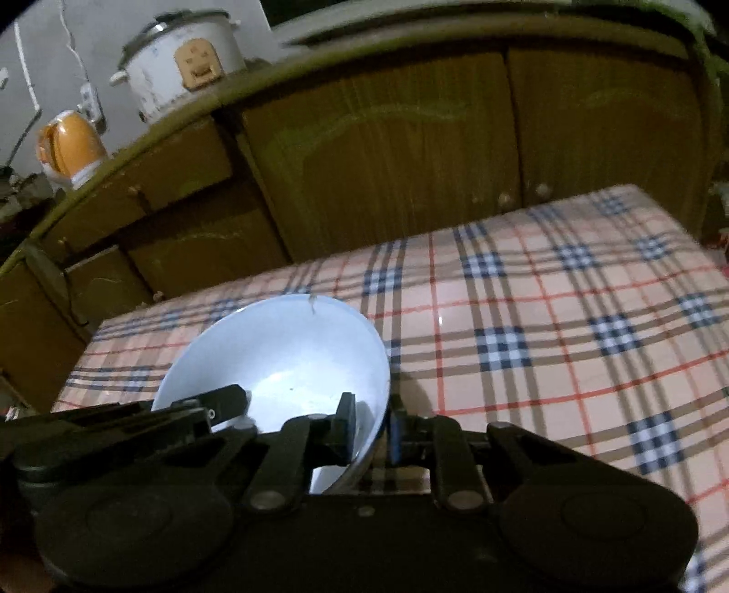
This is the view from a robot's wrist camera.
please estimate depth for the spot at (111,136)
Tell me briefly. About 0.82 metres.
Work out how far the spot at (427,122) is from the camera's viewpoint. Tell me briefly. 0.37 metres.
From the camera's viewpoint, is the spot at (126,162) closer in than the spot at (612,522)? No.
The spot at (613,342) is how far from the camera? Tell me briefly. Looks like 0.21 metres.
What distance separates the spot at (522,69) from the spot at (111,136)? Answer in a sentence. I get 1.26 metres.
